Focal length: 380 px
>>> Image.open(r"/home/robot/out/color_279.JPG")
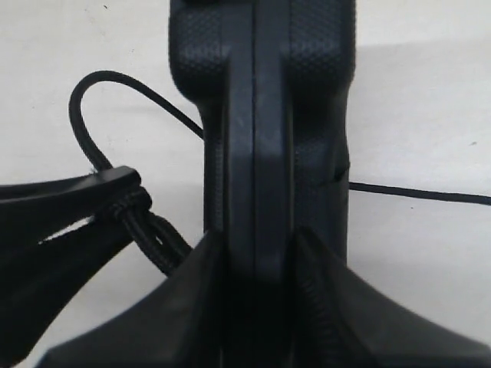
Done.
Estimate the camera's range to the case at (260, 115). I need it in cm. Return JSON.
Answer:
{"estimate_cm": 10.7}
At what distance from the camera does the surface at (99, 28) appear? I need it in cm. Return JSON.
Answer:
{"estimate_cm": 38.8}
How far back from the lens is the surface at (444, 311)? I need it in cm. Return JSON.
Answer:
{"estimate_cm": 28.9}
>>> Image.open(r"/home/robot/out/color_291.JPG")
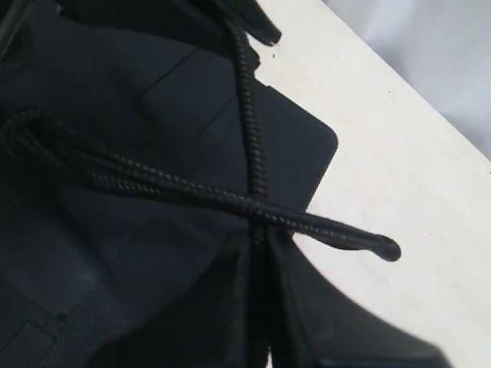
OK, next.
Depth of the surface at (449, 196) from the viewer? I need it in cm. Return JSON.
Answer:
{"estimate_cm": 37.6}
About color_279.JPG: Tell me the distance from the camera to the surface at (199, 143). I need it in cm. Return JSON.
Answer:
{"estimate_cm": 35.0}
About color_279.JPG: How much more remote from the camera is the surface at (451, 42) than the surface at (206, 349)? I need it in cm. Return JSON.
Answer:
{"estimate_cm": 22.4}
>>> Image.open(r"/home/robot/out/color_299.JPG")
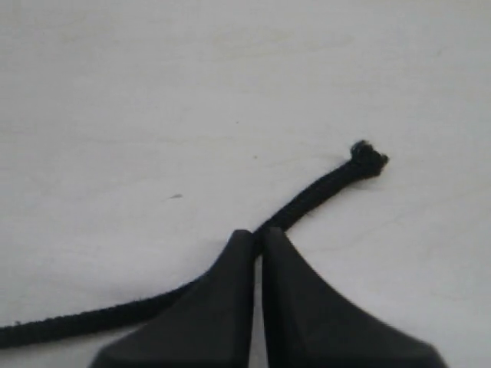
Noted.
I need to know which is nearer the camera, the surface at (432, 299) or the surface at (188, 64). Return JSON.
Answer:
{"estimate": "surface at (432, 299)"}
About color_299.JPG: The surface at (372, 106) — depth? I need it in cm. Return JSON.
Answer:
{"estimate_cm": 16.5}
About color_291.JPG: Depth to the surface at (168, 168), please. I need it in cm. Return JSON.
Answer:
{"estimate_cm": 18.8}
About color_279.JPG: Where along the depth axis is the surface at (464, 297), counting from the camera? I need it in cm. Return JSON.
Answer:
{"estimate_cm": 28.6}
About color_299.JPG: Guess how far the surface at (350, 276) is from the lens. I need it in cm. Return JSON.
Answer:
{"estimate_cm": 13.9}
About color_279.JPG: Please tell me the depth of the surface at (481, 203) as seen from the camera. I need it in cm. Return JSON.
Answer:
{"estimate_cm": 28.7}
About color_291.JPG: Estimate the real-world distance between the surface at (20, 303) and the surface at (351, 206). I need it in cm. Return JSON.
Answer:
{"estimate_cm": 24.7}
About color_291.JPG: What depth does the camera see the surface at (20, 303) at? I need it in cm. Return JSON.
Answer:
{"estimate_cm": 13.6}
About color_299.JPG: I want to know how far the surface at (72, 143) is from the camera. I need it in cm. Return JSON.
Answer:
{"estimate_cm": 14.9}
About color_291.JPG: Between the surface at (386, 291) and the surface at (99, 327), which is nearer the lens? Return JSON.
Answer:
{"estimate": "surface at (99, 327)"}
